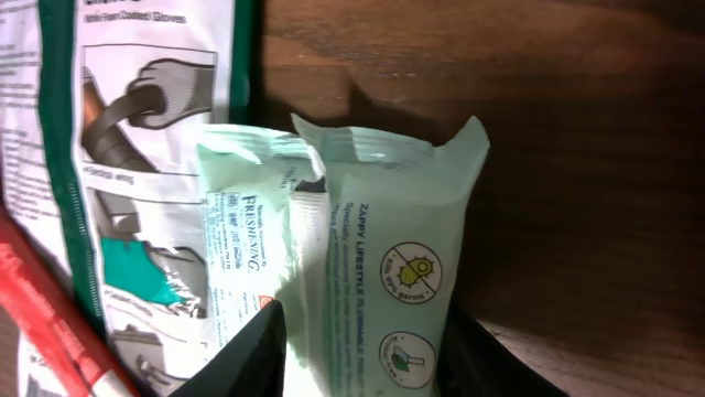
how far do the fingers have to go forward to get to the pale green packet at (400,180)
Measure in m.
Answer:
0.006
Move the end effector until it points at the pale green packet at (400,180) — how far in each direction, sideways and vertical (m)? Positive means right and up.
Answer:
[0.012, 0.040]
